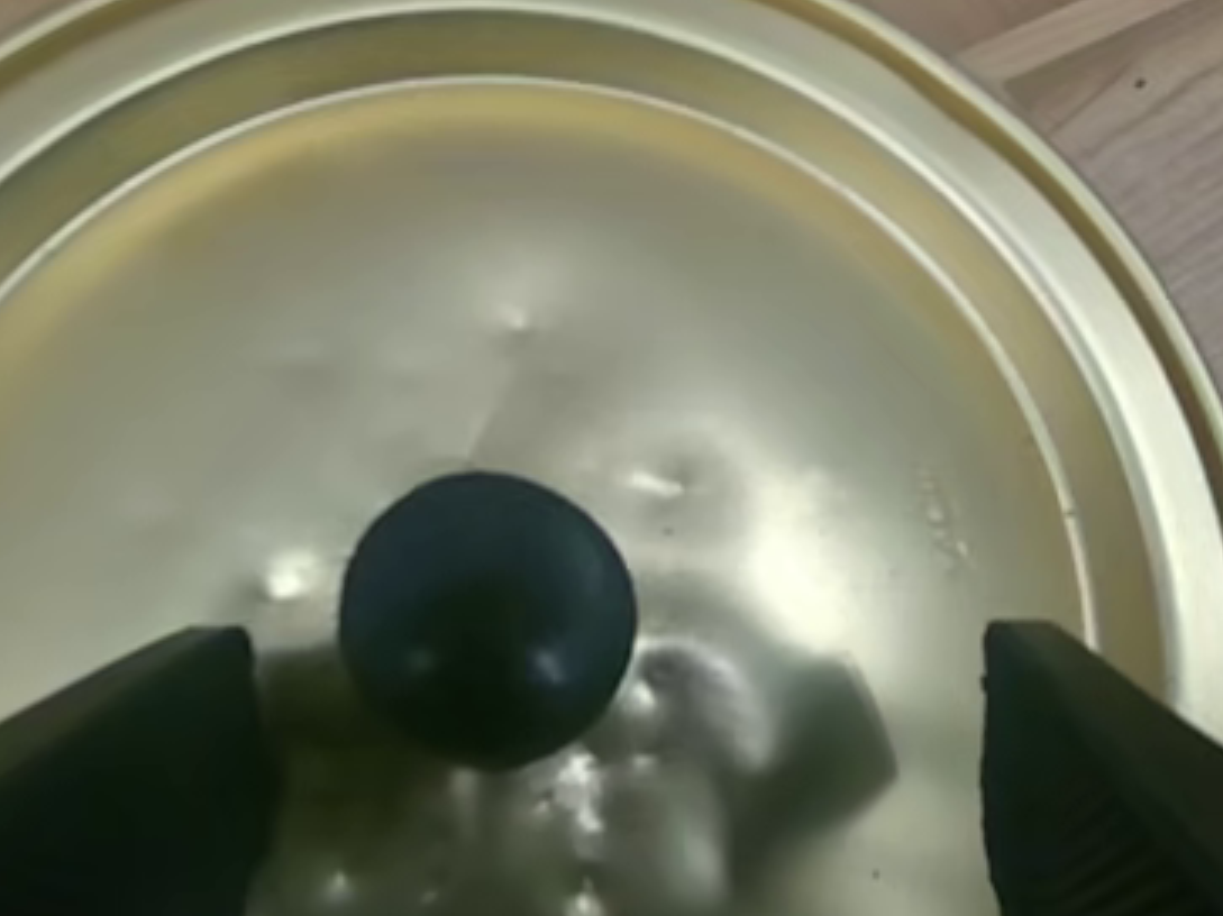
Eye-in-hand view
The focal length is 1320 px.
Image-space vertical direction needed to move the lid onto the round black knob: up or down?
Down
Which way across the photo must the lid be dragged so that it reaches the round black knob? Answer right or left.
Left
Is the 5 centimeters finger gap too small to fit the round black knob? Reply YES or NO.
NO
